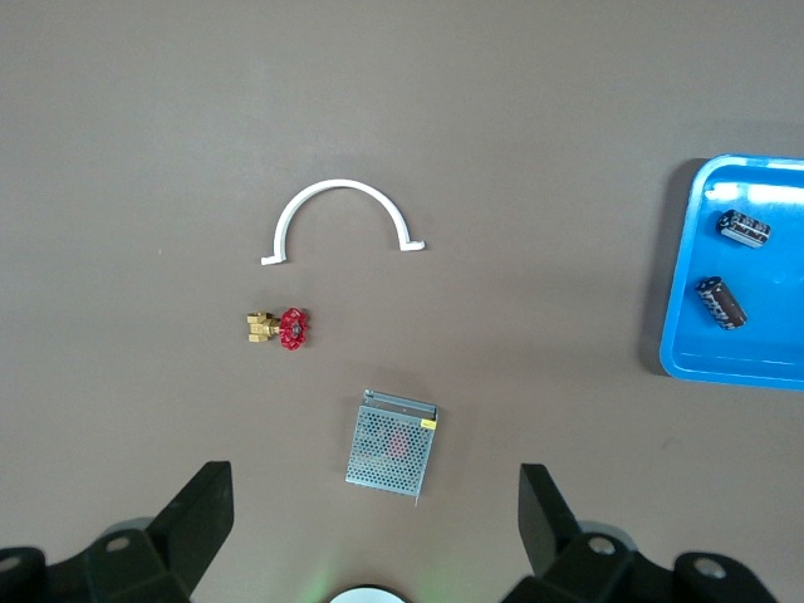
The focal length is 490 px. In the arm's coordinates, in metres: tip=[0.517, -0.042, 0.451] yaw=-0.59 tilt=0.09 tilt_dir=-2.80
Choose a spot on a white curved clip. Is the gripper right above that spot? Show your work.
White curved clip: at (406, 245)
Where the gripper would land: (418, 296)
Gap right in the picture ≈ -0.013 m
Gap up in the picture ≈ 0.065 m
Picture right, in the arm's axes = (cos(yaw), sin(yaw)) = (cos(-0.59), sin(-0.59)) = (0.831, -0.556)
Picture up, in the arm's axes = (-sin(yaw), cos(yaw)) = (0.556, 0.831)
Move = gap right * picture right + gap up * picture up = -0.013 * (0.831, -0.556) + 0.065 * (0.556, 0.831) = (0.025, 0.061) m
New position = tip + move = (0.517, -0.042) + (0.025, 0.061) = (0.542, 0.019) m
Distance to move = sqrt(0.025^2 + 0.061^2) = 0.066 m
Lined up (within 0.02 m)? 0.066 >= 0.02, so no
